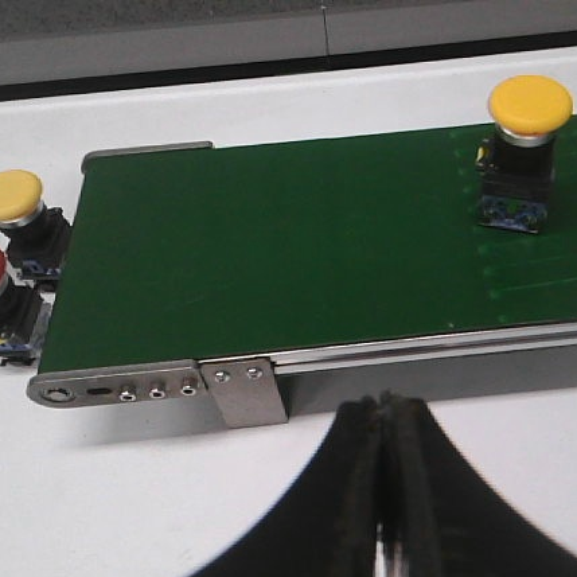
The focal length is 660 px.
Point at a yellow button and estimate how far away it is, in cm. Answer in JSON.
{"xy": [530, 106], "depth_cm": 30.8}
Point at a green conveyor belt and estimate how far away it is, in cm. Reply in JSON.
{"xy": [249, 249], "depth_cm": 35.4}
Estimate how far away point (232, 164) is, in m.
0.392
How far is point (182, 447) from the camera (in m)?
0.362
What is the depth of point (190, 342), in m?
0.320
